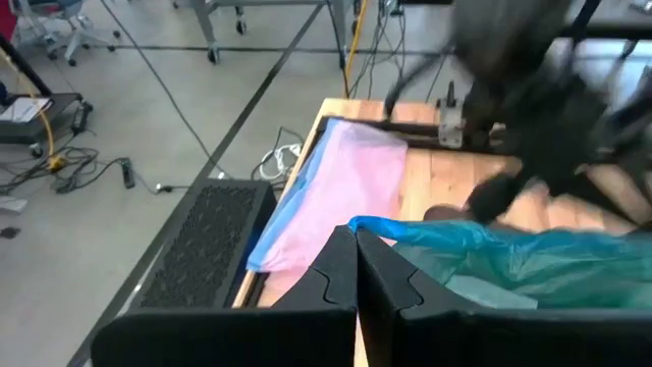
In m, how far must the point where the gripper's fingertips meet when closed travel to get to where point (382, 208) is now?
0.55

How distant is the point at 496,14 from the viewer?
0.647ft

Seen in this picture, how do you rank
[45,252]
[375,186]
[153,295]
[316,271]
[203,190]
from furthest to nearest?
1. [45,252]
2. [203,190]
3. [153,295]
4. [375,186]
5. [316,271]

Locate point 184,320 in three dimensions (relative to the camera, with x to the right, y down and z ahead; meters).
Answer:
(-0.015, 0.014, 0.034)

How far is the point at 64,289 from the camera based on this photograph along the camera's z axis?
155.4cm

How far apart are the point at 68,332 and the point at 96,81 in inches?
95.60

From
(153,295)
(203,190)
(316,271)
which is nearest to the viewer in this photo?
(316,271)

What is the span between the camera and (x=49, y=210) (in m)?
1.93

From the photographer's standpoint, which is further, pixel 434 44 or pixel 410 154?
pixel 434 44

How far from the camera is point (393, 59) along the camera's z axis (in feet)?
8.65

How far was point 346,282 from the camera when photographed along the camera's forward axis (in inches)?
2.67

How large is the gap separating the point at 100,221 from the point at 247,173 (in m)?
0.85

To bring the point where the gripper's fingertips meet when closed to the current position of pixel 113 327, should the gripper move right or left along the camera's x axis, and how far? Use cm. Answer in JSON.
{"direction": "left", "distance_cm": 3.3}

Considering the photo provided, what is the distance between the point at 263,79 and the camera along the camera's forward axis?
2.67m

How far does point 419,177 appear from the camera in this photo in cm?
72.9

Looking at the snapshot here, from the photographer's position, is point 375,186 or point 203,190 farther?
point 203,190

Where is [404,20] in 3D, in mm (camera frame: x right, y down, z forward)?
(710, -1546, 3059)

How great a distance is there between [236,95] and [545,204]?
91.83 inches

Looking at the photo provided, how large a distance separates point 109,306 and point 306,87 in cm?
185.6

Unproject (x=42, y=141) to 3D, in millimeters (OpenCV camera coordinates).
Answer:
(-2060, -329, 2348)

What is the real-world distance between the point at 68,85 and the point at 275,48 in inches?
74.60

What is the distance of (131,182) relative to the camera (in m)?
1.99

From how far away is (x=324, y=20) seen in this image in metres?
3.28

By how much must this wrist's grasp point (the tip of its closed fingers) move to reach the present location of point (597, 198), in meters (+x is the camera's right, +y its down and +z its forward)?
(0.176, -0.011, 0.116)

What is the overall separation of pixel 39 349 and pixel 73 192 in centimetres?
97.9

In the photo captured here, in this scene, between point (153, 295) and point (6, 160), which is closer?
point (153, 295)

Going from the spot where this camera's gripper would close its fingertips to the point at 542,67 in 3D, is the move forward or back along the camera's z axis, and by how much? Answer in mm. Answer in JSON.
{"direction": "forward", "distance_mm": 109}
